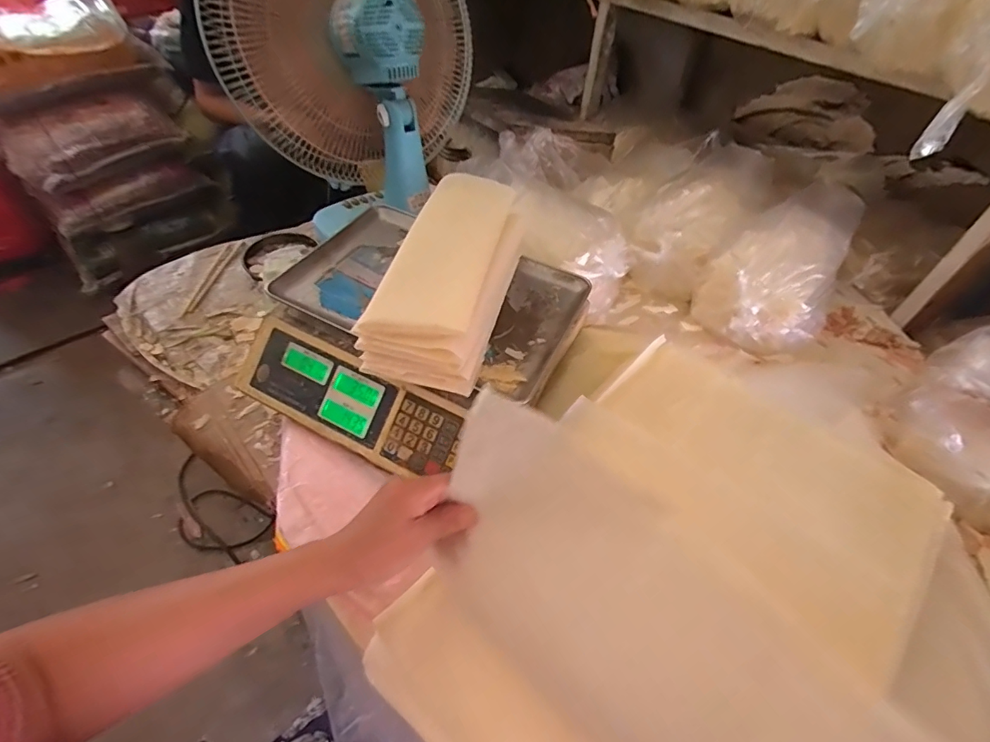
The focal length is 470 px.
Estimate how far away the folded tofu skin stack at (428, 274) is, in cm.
53.1
